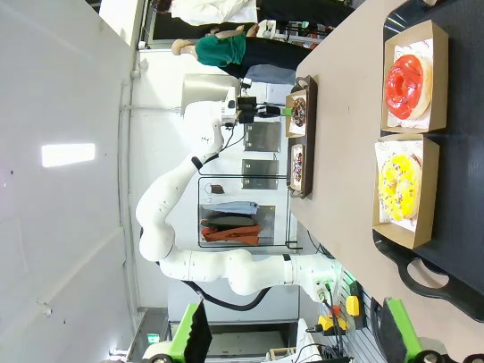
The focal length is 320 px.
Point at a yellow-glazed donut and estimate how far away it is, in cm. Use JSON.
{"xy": [399, 174], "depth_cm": 41.8}
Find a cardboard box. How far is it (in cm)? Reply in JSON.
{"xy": [425, 30], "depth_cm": 34.1}
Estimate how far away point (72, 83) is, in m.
2.221
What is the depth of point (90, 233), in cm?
286.0
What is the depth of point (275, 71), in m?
2.801
